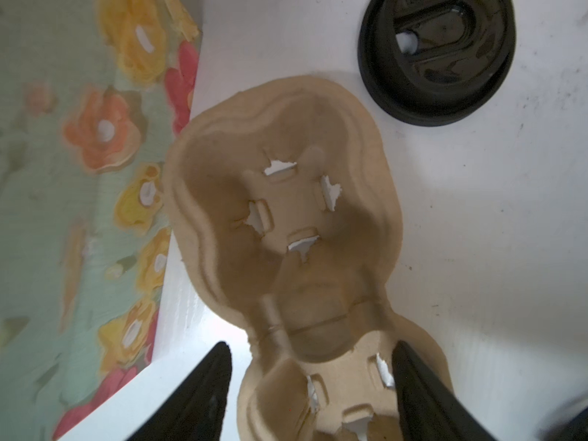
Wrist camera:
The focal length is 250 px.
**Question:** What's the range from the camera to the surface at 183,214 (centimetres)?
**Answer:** 12.4

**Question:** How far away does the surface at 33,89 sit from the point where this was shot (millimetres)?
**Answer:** 85

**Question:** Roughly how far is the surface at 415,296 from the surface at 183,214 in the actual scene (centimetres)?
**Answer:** 14.0

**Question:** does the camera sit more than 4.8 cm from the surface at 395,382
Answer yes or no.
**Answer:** yes

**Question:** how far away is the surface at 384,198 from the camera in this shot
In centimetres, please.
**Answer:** 10.9

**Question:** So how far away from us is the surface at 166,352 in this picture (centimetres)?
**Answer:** 17.5

